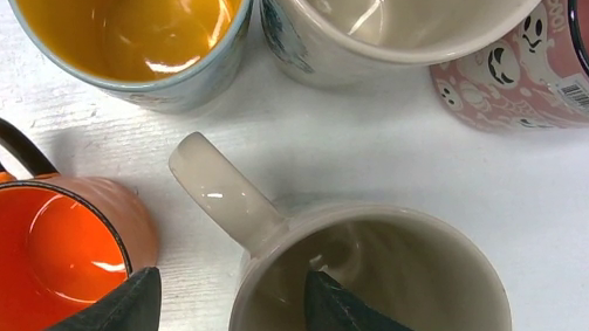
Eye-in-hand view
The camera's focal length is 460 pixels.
A pointer held at the handle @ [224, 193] should indicate the orange mug @ [31, 249]. Which way in the image does it aim horizontally, right or left? -> left
Is a leftward move in the image the correct choice for getting from the orange mug @ [31, 249] to the handle? -> no
Viewing this photo on a small screen that starts at the top and scrolls down, which of the cream mug @ [398, 257] or the handle comes into view last? -> the cream mug
When painting this scene from back to front, would the handle be painted after the orange mug @ [31, 249]? -> yes
